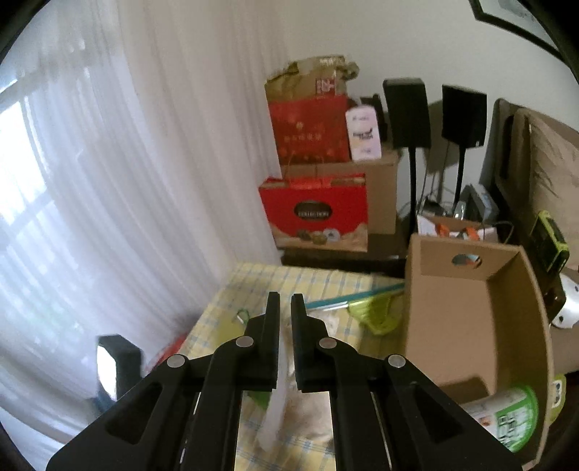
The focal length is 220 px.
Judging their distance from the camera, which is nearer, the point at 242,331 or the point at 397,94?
the point at 242,331

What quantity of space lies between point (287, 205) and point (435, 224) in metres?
0.51

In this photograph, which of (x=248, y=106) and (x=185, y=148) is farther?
(x=248, y=106)

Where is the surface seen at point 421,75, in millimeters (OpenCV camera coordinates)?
(555, -665, 581)

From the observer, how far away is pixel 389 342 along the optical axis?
284 millimetres

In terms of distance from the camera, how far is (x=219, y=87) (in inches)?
15.10

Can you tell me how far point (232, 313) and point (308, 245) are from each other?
406mm

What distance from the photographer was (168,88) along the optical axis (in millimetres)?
284

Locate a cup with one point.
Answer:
[507, 409]

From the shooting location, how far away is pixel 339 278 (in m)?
0.41

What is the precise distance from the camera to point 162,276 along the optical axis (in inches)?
18.42

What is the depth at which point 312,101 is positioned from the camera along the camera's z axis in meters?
0.54

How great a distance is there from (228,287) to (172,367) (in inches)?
16.24

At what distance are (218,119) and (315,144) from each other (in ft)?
1.03

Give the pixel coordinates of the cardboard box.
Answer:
(470, 326)

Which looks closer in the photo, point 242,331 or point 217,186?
point 242,331

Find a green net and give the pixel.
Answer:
(376, 313)

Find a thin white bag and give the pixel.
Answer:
(275, 399)

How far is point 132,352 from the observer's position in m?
0.14

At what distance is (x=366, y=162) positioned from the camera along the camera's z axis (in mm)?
596

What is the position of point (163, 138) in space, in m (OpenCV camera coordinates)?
(-0.204, -0.174, 0.312)
